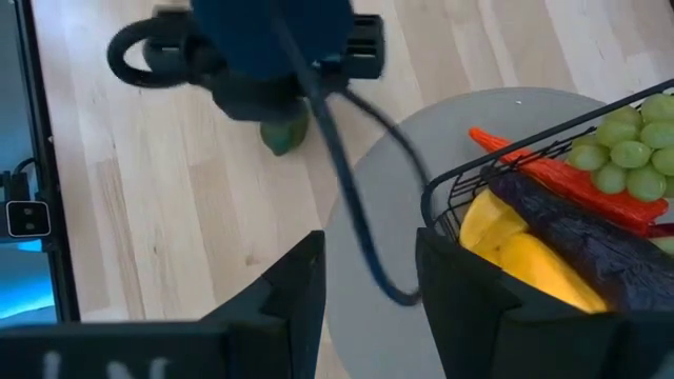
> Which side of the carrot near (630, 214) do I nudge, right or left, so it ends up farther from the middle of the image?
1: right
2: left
2
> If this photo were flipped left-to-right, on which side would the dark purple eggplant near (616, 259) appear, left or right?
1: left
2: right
1
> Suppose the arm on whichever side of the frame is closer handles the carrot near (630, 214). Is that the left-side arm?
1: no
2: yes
1
